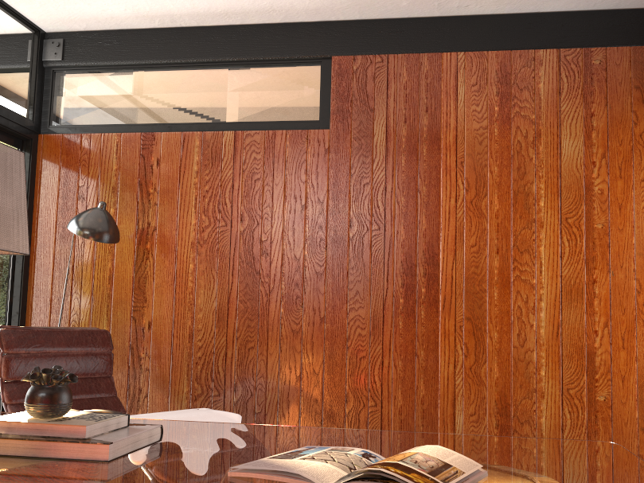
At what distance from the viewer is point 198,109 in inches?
157

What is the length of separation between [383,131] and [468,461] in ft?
8.40

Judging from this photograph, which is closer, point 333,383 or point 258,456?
point 258,456

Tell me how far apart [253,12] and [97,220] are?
138 centimetres

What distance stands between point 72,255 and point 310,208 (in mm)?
1373

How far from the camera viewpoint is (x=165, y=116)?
4.01m

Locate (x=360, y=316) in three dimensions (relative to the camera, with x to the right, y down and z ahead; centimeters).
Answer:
(20, 39, 365)

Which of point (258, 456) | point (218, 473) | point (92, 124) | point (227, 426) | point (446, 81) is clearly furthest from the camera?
point (92, 124)

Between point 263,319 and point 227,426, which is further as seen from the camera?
point 263,319

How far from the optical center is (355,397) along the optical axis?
142 inches

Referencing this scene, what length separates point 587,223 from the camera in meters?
3.51

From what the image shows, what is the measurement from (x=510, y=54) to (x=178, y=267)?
82.5 inches

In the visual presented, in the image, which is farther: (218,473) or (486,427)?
(486,427)

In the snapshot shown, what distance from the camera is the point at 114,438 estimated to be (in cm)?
152

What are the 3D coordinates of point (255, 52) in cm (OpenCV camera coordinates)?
(-36, -105, 392)

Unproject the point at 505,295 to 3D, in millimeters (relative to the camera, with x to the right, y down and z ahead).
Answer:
(928, 273, 3542)

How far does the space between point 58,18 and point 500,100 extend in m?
2.46

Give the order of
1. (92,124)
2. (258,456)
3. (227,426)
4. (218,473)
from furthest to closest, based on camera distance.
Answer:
1. (92,124)
2. (227,426)
3. (258,456)
4. (218,473)

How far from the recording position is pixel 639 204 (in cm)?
348

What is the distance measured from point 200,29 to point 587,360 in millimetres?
2724

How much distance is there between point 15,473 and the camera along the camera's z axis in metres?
1.33

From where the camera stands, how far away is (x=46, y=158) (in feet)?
13.3

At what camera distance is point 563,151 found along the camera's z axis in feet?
11.7
